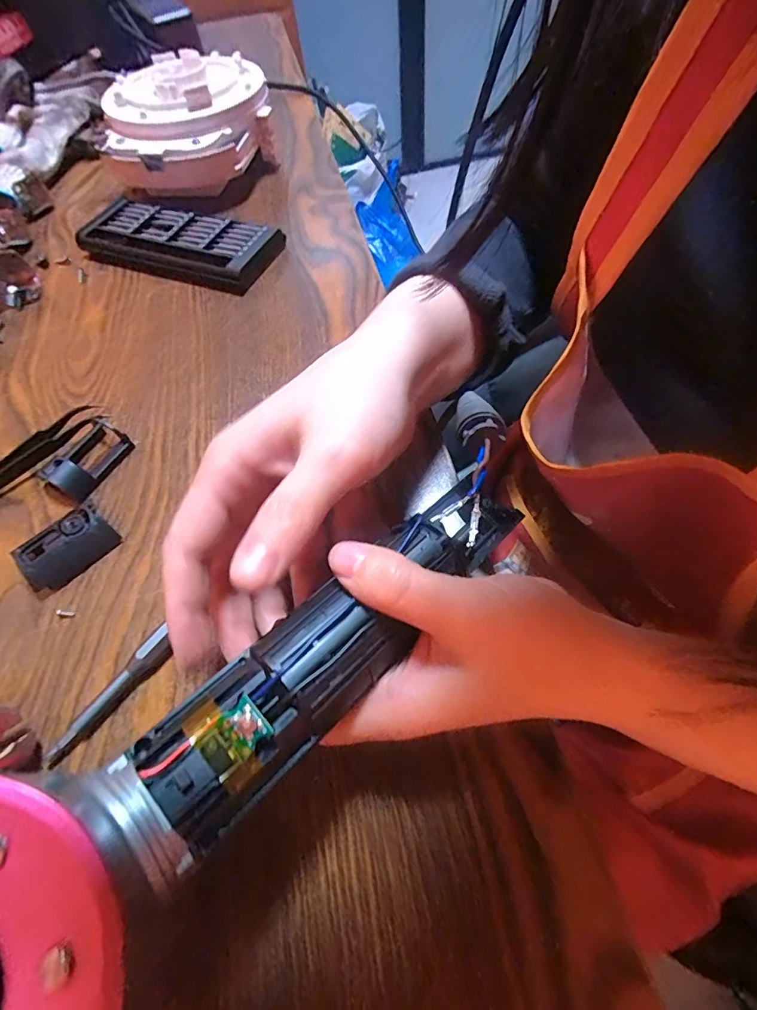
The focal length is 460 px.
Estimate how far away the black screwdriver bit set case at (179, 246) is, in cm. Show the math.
Opposite edges: (83, 225), (272, 262)
True span ~ 15.4 cm
Apparent span = sqrt((272 - 83)**2 + (262 - 225)**2) = 193 px
Distance from the camera = focal length * true span / apparent span = 460 * 15.4 / 193 = 36.7 cm
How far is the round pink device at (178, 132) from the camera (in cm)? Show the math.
Opposite edges: (101, 151), (276, 151)
True span ~ 15.4 cm
Apparent span = 276 - 101 = 175 px
Distance from the camera = focal length * true span / apparent span = 460 * 15.4 / 175 = 40.5 cm
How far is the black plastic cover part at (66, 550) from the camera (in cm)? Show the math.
Opposite edges: (24, 579), (108, 521)
True span ~ 5.1 cm
Apparent span = sqrt((108 - 24)**2 + (579 - 521)**2) = 102 px
Distance from the camera = focal length * true span / apparent span = 460 * 5.1 / 102 = 23.0 cm
